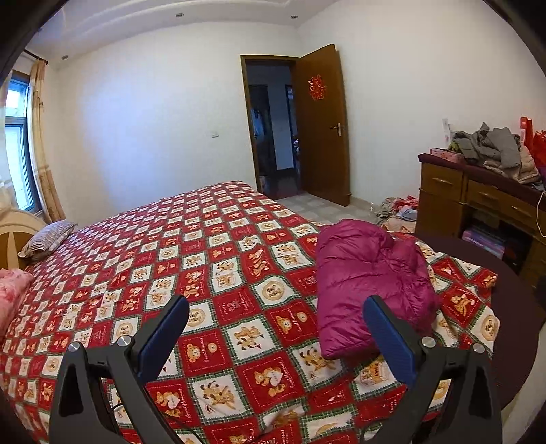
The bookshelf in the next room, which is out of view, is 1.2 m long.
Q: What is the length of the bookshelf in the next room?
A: 1.2 m
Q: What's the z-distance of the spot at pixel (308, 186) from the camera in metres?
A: around 3.0 m
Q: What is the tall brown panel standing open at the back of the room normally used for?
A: Closing off a doorway
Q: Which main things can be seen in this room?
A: Bed, checked bedspread, purple folded item, door, desk, clothes, window, curtain, pillow, light switch, black gripper fingers
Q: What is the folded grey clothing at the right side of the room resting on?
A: A wooden desk
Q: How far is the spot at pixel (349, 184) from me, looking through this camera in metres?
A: around 2.4 m
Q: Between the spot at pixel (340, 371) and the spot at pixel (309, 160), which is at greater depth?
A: the spot at pixel (309, 160)
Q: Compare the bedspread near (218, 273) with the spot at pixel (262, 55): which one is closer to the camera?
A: the bedspread near (218, 273)
